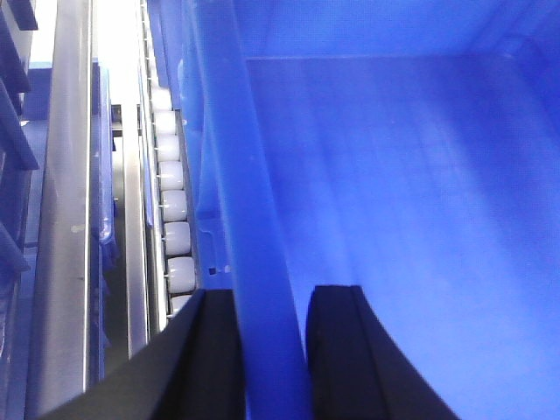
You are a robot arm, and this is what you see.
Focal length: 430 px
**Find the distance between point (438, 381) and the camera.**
27.5 centimetres

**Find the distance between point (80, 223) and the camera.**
35.8 centimetres

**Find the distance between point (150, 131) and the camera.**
47.0 centimetres

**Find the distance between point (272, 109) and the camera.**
34.5 centimetres

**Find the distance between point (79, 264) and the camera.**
34.0 centimetres

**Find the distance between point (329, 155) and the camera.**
32.8 centimetres

